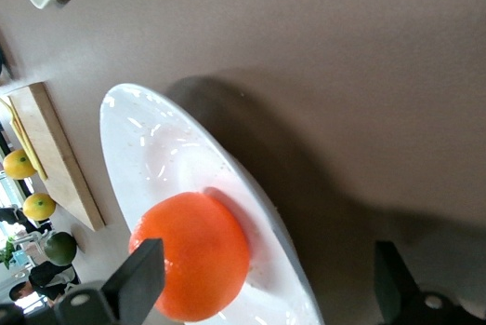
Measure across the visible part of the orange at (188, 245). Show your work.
Real size: about 6.8 cm
Endpoints: (166, 199), (219, 310)
Size in the image = sqrt((219 - 166)^2 + (310 - 199)^2) = 123 px
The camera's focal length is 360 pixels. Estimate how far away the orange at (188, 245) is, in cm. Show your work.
Depth = focal length * real size / size in the image = 360 * 6.8 / 123 = 19.9 cm
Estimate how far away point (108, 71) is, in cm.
29.7
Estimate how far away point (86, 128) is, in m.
0.411
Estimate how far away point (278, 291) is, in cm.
21.0
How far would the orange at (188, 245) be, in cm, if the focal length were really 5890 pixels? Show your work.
Depth = focal length * real size / size in the image = 5890 * 6.8 / 123 = 325.6 cm
